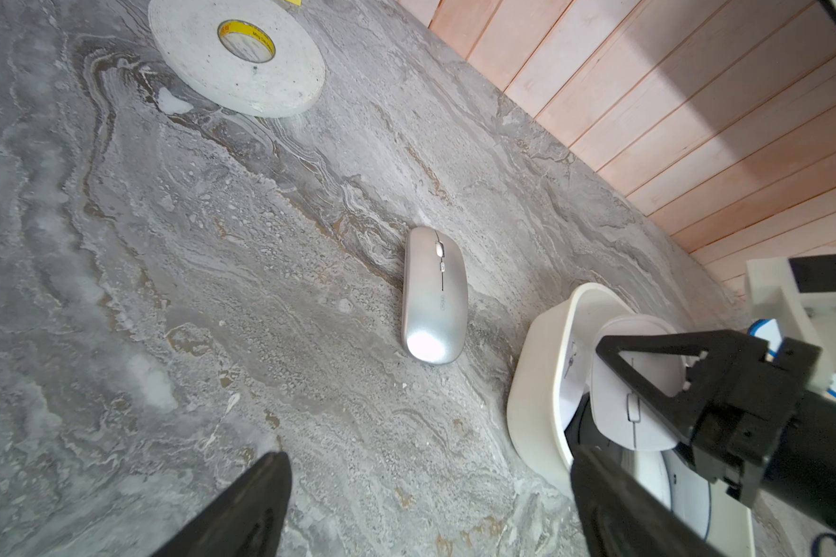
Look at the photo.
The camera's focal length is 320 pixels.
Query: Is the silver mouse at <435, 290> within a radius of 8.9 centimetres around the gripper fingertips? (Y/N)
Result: N
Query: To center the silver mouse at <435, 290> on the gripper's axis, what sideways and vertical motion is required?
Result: 0.3 centimetres right / 2.9 centimetres down
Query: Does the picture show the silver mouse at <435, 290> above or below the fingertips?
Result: above
